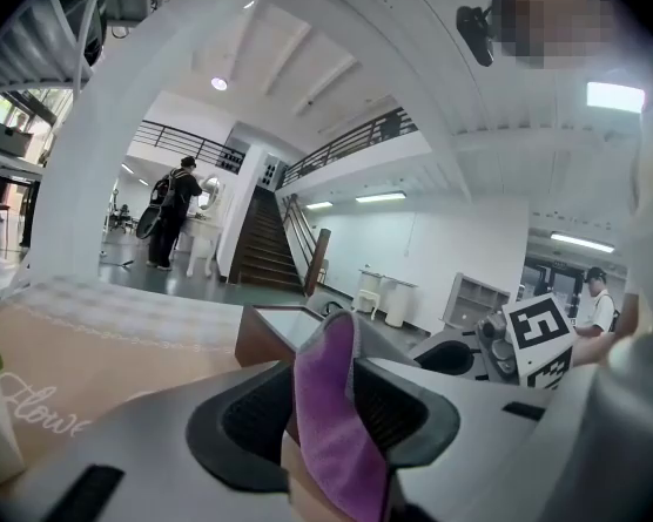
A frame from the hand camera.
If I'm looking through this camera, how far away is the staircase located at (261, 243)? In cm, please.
366.3 centimeters
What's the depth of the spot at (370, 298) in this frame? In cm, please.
303.5 centimeters
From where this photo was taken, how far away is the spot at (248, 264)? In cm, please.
291.1 centimeters
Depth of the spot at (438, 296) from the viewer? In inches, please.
103.5 inches
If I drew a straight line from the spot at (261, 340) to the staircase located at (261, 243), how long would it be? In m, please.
3.726 meters
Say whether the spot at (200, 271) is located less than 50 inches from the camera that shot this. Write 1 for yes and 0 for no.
0
